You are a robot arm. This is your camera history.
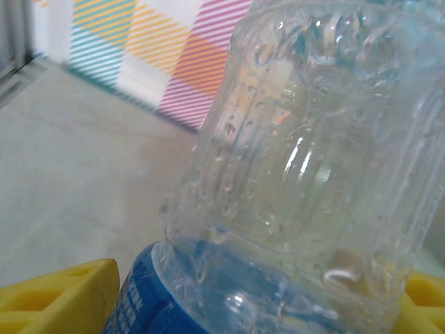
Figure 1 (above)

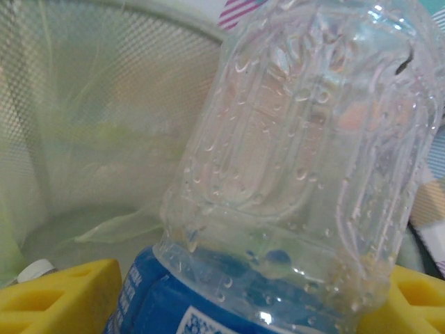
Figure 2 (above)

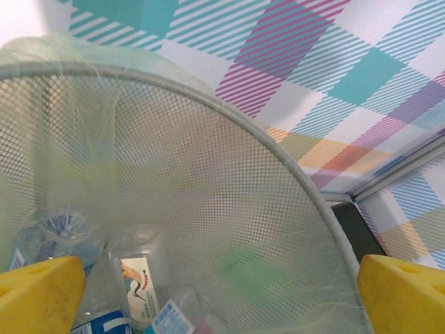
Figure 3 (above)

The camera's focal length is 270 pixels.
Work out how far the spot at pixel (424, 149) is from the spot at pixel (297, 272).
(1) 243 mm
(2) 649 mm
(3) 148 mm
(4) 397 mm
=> 2
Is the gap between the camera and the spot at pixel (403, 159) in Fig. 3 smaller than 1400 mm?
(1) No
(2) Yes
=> 2
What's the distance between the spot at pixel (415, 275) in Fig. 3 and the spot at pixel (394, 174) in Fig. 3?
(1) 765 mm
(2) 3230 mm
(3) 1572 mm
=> 1
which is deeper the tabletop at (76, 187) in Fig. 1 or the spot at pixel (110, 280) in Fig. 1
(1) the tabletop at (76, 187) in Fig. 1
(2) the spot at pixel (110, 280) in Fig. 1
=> 1
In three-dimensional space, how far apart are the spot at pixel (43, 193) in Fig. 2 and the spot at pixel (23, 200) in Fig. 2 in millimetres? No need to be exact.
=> 15 mm
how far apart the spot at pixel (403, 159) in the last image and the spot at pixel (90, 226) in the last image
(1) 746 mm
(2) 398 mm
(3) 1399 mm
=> 1
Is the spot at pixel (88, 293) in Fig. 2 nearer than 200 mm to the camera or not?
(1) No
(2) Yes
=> 2
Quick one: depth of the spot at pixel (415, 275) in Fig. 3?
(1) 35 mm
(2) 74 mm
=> 2
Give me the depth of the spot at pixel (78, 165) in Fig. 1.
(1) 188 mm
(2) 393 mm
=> 2
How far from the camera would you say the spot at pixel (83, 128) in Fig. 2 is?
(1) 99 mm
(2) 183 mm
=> 2
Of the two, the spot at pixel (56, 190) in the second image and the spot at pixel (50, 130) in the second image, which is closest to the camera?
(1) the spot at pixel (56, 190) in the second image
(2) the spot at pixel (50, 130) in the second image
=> 2
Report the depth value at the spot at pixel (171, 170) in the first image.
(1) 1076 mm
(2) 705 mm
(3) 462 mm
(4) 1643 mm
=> 3
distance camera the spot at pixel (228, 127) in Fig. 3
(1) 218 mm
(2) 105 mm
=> 1
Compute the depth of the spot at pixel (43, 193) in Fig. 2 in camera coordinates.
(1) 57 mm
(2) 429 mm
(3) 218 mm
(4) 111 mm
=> 3
